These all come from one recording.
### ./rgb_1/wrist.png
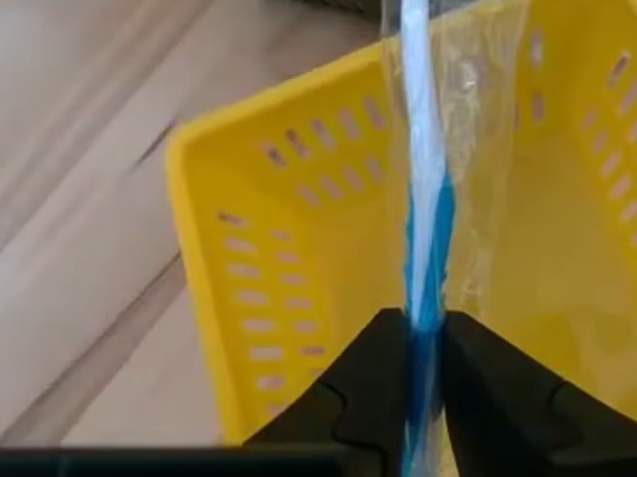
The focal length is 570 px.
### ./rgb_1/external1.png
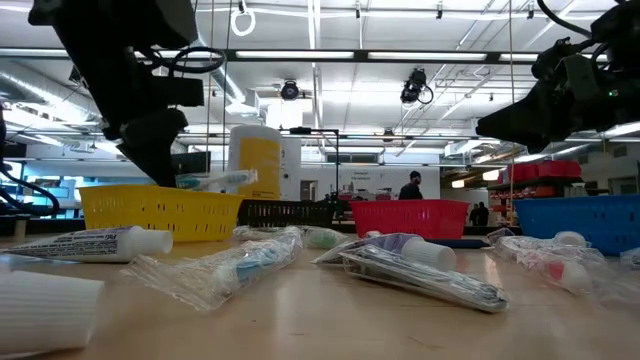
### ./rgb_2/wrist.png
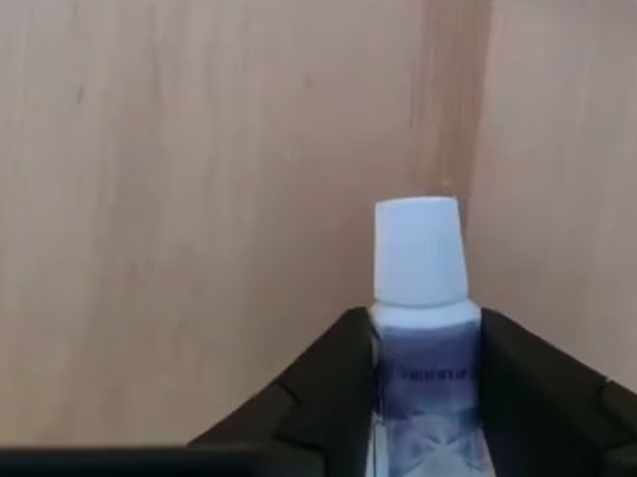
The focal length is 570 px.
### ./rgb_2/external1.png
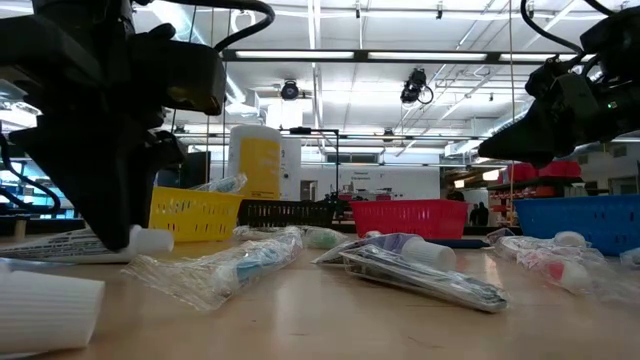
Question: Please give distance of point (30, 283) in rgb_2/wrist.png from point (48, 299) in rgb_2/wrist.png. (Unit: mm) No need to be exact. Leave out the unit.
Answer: 5

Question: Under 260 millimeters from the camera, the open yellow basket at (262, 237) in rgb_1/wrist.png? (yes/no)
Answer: Yes.

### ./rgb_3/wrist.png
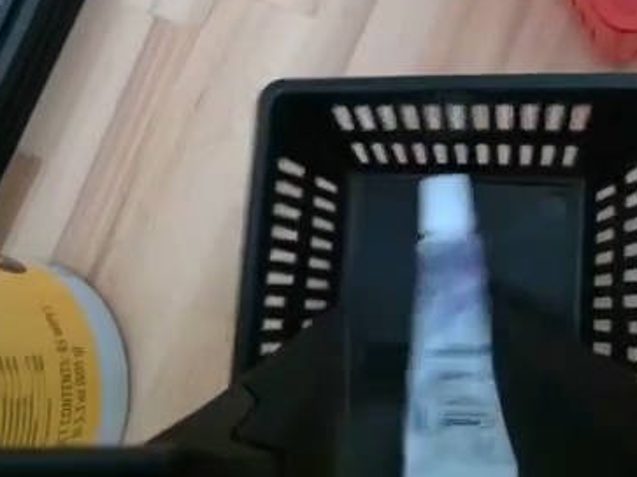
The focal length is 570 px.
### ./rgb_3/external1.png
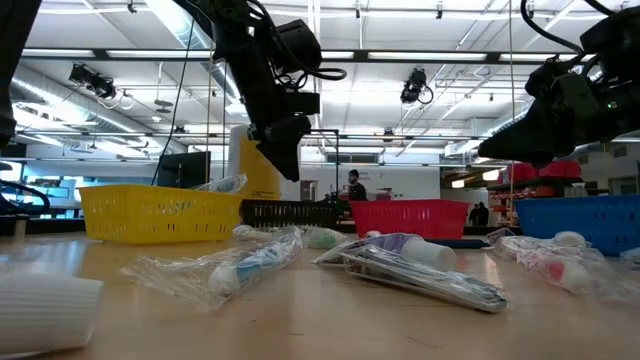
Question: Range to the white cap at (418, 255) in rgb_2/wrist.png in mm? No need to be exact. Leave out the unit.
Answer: 97

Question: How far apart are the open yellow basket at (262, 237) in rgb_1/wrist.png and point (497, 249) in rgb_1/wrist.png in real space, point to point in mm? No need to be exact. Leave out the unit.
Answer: 68

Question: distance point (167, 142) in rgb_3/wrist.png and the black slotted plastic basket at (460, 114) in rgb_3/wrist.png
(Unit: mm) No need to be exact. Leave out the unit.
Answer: 127

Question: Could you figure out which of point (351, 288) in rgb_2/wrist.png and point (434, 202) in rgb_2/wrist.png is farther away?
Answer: point (351, 288) in rgb_2/wrist.png

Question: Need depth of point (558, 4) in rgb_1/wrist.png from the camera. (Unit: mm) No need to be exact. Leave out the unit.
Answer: 122

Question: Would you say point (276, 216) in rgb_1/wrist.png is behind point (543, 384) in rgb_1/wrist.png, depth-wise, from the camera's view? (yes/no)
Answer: Yes.

